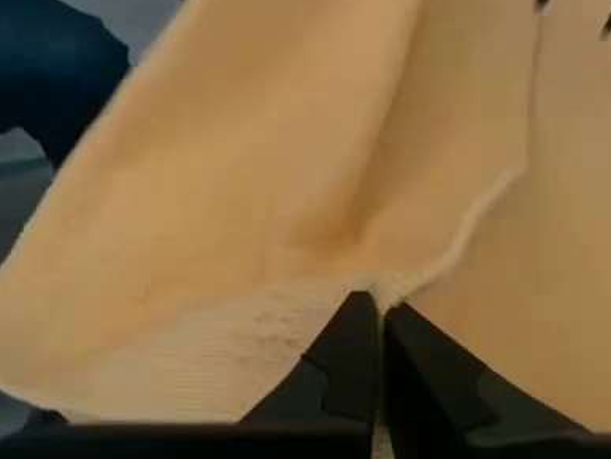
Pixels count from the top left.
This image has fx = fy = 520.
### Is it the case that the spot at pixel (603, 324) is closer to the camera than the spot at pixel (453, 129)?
Yes

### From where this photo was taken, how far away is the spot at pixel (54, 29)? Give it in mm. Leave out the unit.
646

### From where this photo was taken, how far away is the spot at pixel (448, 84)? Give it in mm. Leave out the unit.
328

